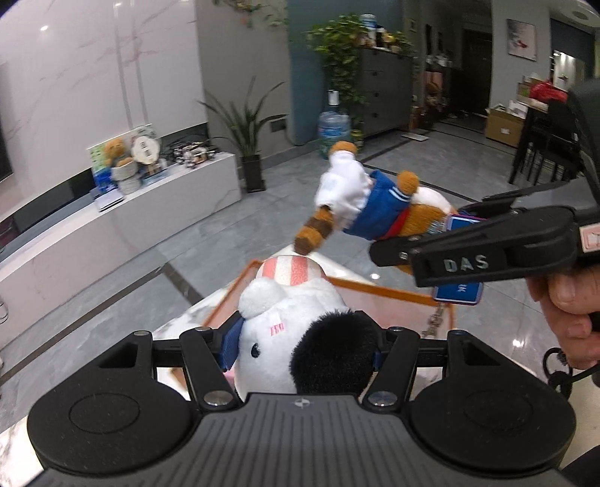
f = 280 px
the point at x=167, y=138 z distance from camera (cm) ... 141.6
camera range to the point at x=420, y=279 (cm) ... 11.6
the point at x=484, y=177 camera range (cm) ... 193.3
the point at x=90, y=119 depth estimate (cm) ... 101.2
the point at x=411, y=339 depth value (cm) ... 9.2
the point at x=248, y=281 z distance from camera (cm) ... 40.4
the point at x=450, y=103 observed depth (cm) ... 405.2
